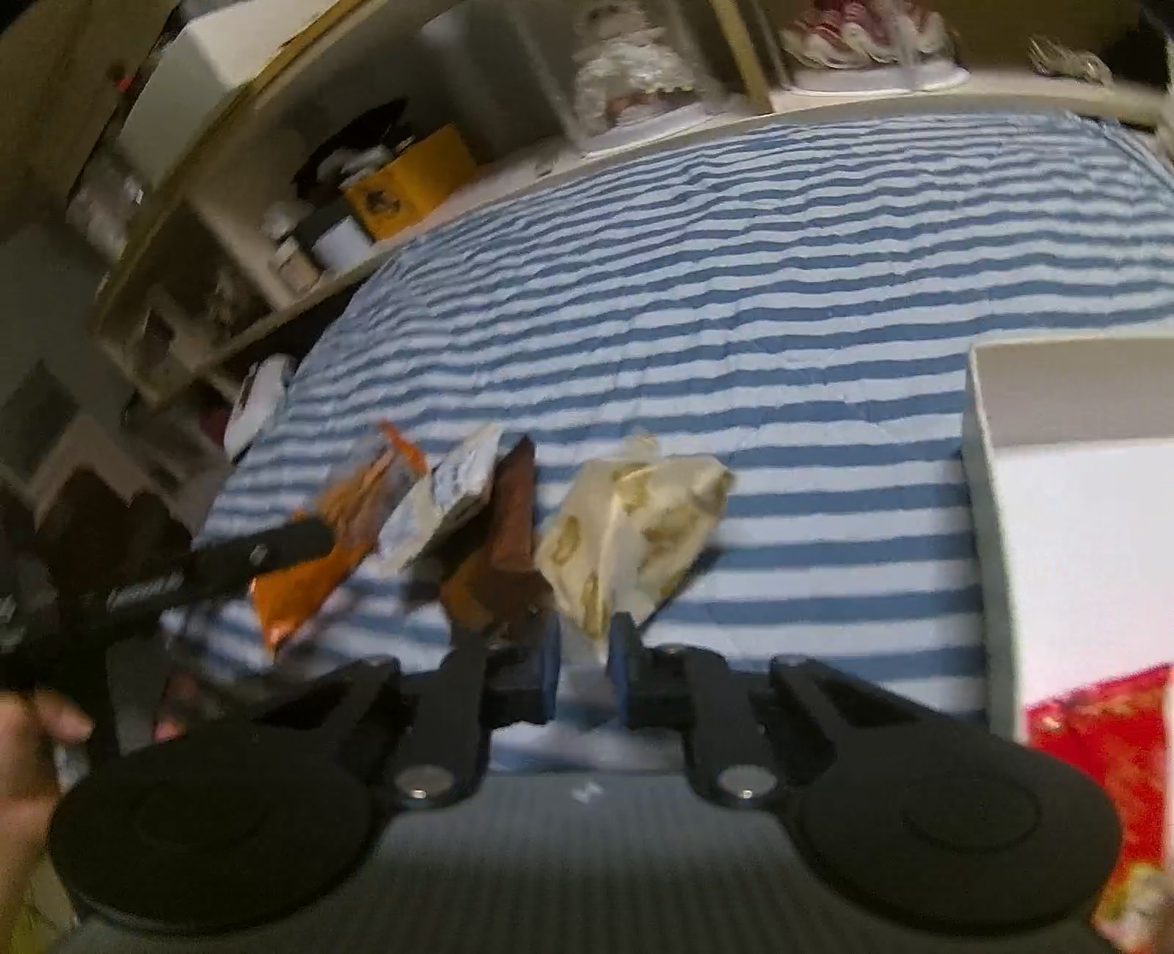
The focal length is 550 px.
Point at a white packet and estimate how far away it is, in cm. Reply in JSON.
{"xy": [448, 500], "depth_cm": 20.7}
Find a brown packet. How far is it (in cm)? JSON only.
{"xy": [500, 551], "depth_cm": 20.5}
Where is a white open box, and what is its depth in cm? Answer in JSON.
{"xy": [1043, 456], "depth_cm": 15.4}
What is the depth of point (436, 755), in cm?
6.2
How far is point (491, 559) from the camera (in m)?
0.204
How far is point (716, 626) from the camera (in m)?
0.184
